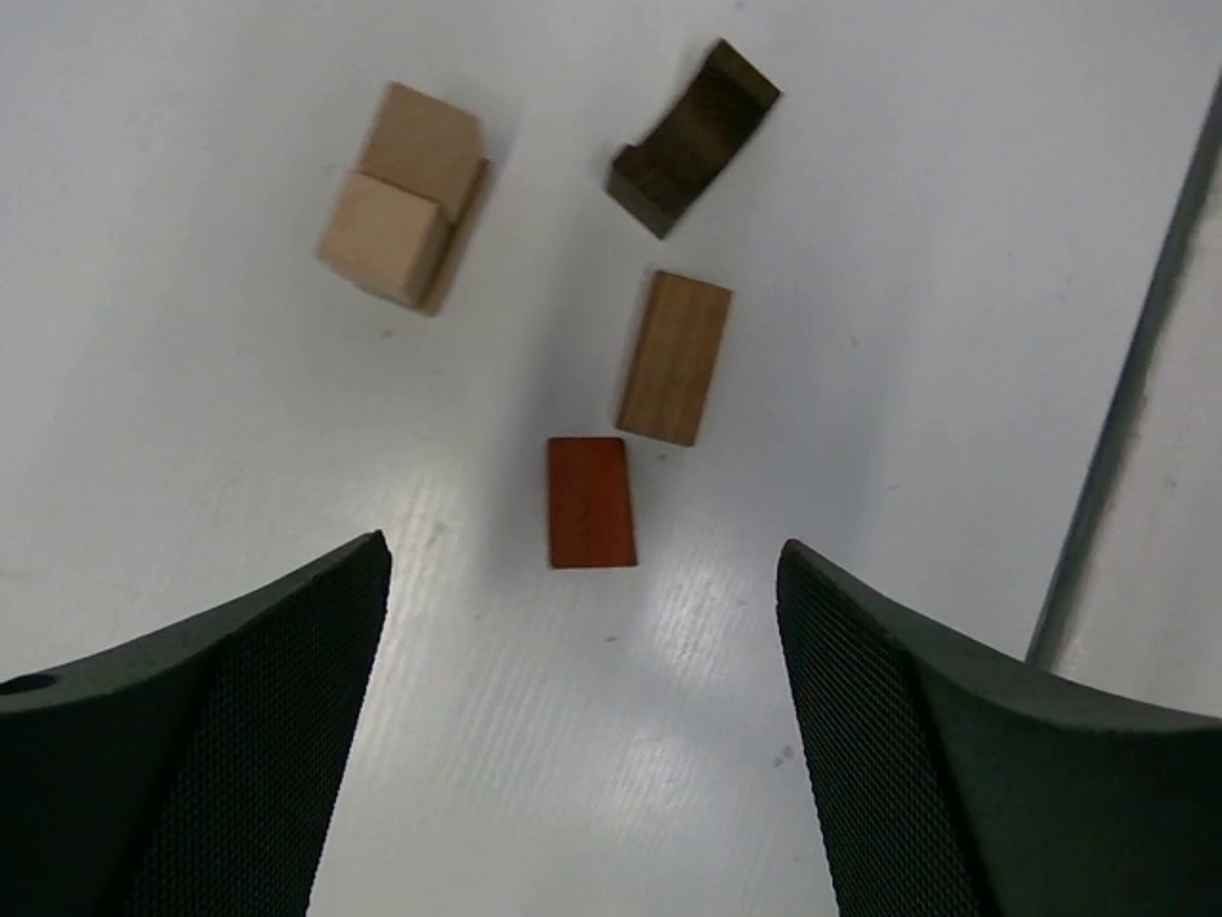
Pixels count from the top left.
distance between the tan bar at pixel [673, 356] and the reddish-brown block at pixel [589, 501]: 61 mm
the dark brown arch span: 63 mm
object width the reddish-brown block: 29 mm
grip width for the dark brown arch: 28 mm
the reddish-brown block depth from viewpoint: 262 mm
